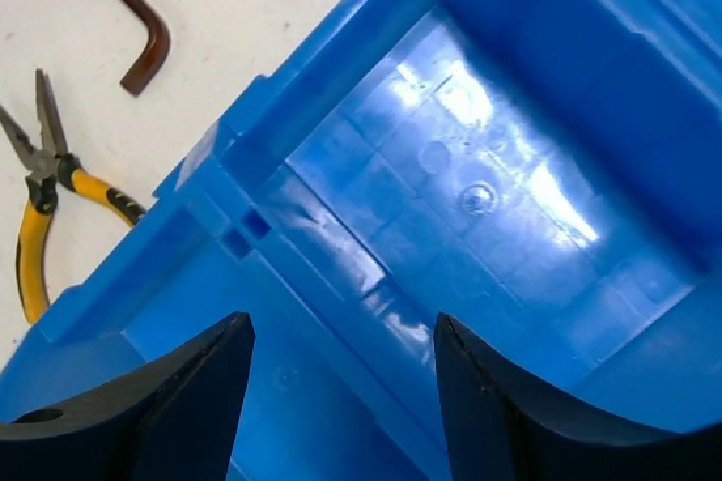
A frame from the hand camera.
1. After mirroring the image left-to-right, on which side of the gripper, left or right, would the pliers seen at x=51, y=164 sit? Return JSON.
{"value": "right"}
2. If the image were rotated 180 degrees, which side would the pliers seen at x=51, y=164 be on, right or left? Return JSON.
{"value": "right"}
